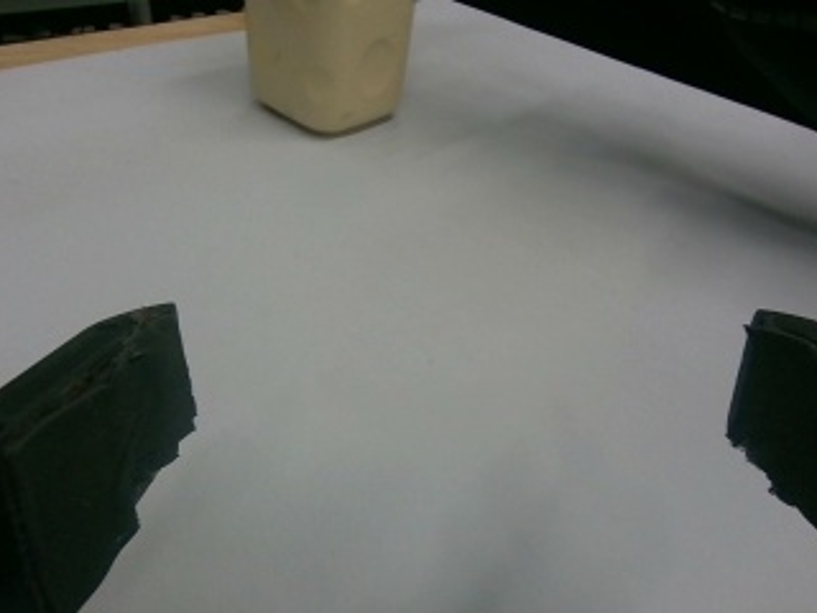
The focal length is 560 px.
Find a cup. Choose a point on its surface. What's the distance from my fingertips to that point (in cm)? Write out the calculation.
Where the fingertips would meet: at (453, 343), depth ~ 11.4 cm
Cup: at (330, 62), depth ~ 31.4 cm
Ahead = object depth - fingertip depth = 31.4 - 11.4 = 20.0 cm
Right of the fingertips ~ -5.3 cm
Down from the fingertips ~ -14.6 cm
Total distance = sqrt(ahead**2 + right**2 + down**2) = sqrt(20.0**2 + (-5.3)**2 + (-14.6)**2) = 25.3 cm
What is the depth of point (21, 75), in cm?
35.7
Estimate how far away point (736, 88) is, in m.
0.56
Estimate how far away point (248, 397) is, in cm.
19.6
